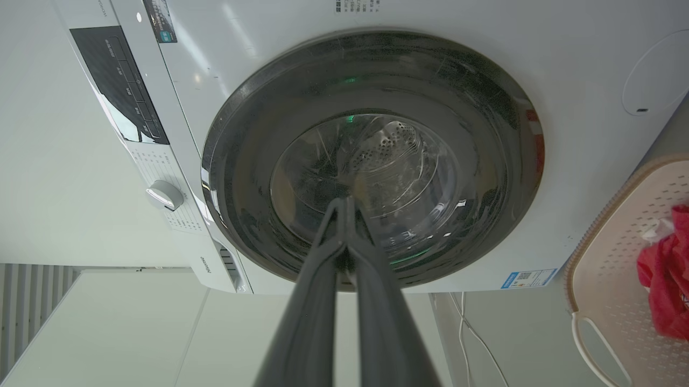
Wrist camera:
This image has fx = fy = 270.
Input: Camera distance of the spot at pixel [538, 105]?
Output: Around 0.349 metres.
Input: For this image, determine the depth of the laundry basket. It may not be in the frame, in which case answer "None".
Output: Around 0.410 metres.
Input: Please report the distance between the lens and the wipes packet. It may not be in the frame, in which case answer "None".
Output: None
